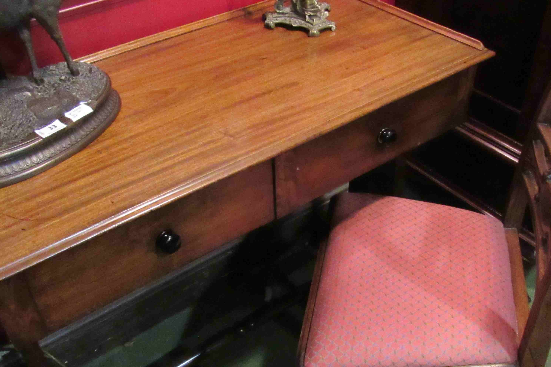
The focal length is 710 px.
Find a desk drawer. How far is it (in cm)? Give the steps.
Position in the image: (141, 250)
Edges: (36, 301), (271, 185)
Span in pixels = √((271 - 36)² + (301 - 185)²) = 262 px
Physical span ≈ 39.3 cm
Depth = focal length × physical span / span in pixels = 710 × 39.3 / 262 = 106.5 cm
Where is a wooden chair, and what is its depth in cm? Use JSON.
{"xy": [465, 273], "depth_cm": 127.8}
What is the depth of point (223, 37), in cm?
138.9
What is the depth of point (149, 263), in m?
1.078
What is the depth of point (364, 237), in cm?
136.3
